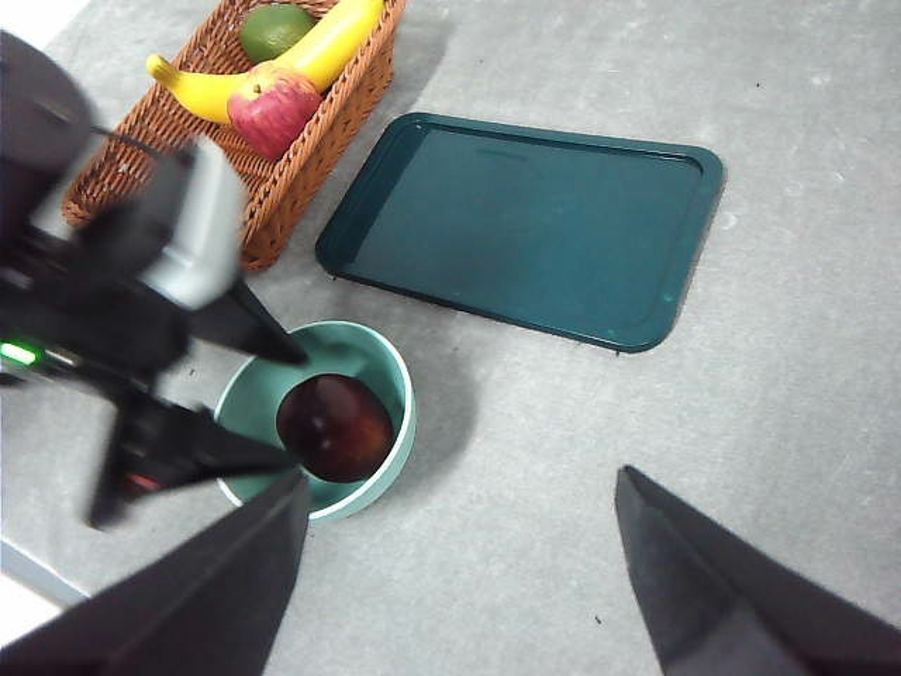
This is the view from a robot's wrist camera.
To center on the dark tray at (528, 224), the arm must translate right.
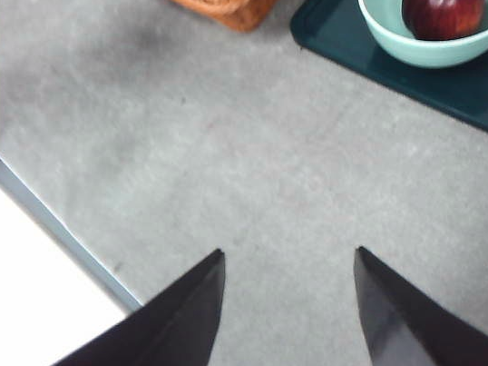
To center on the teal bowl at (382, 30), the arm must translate right.
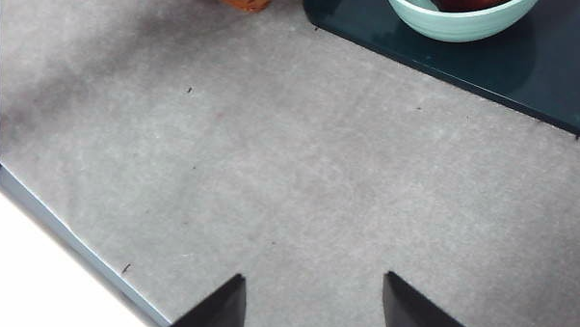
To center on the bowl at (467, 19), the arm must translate right.
